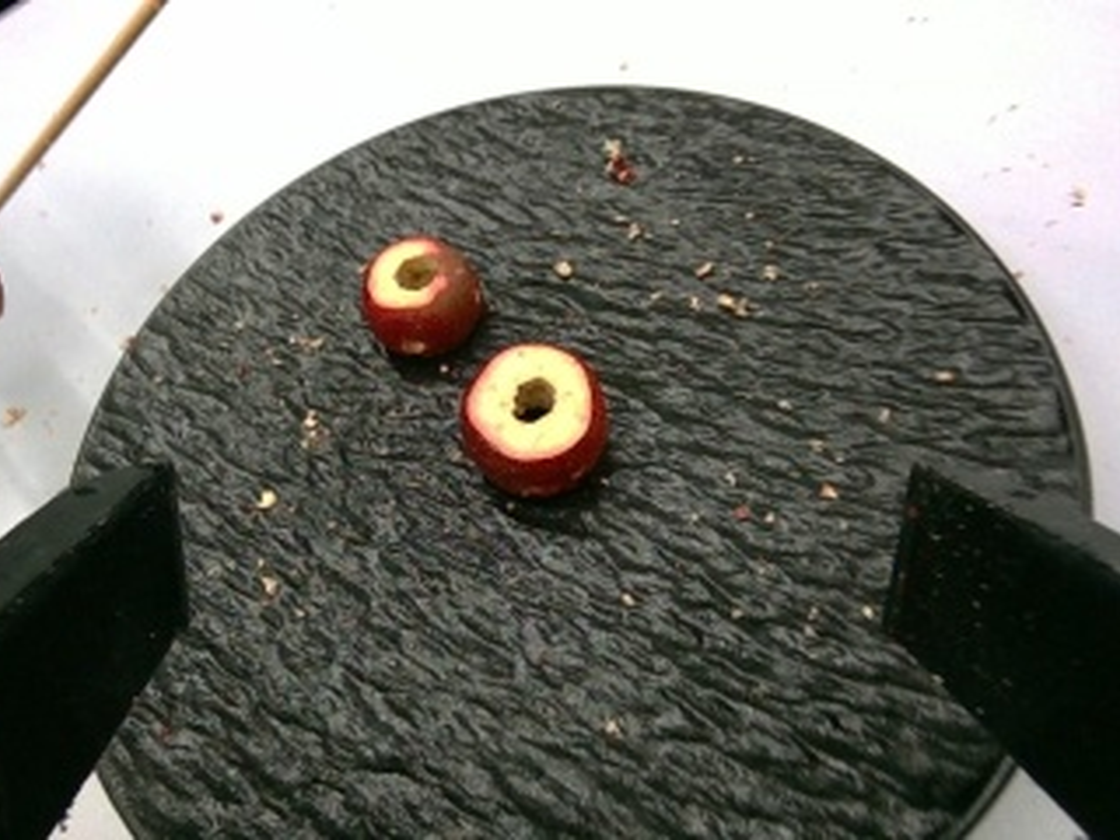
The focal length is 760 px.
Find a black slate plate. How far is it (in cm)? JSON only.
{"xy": [474, 663], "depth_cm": 14.9}
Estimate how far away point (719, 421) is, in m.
0.161
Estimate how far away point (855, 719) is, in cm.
12.0
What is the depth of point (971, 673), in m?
0.078
